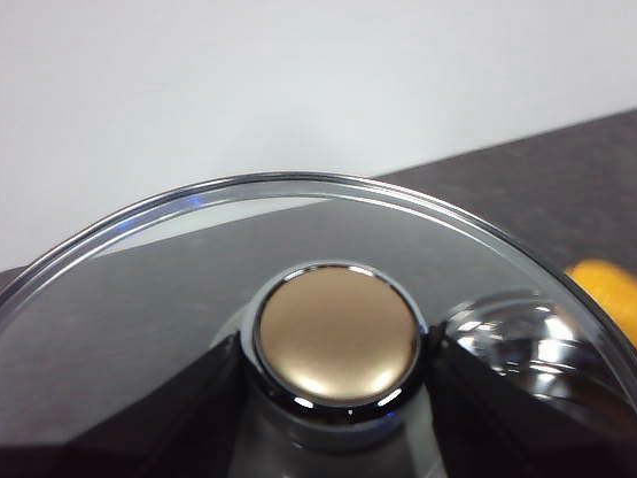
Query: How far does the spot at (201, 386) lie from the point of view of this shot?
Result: About 3.9 inches.
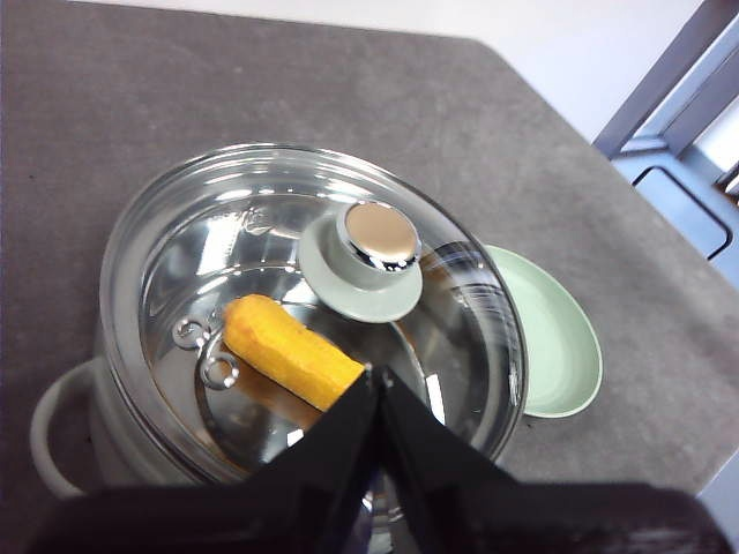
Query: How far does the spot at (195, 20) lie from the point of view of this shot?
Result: About 27.7 inches.
